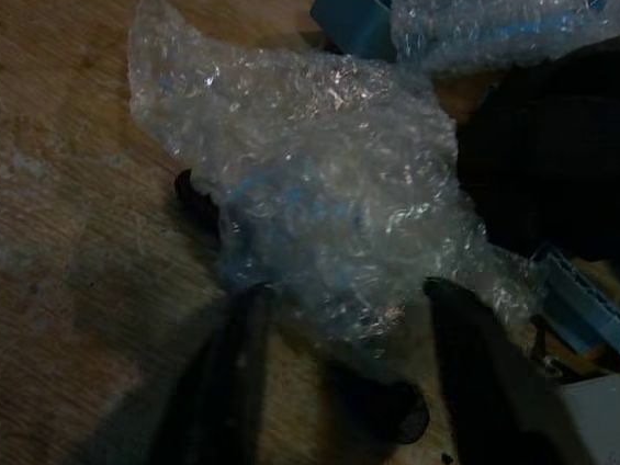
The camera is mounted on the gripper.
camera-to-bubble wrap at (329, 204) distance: 101 mm
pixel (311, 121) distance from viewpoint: 118 mm
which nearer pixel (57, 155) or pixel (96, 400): pixel (96, 400)
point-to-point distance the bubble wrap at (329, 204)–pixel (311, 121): 29 mm
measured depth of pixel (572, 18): 143 mm
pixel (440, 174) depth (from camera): 116 mm
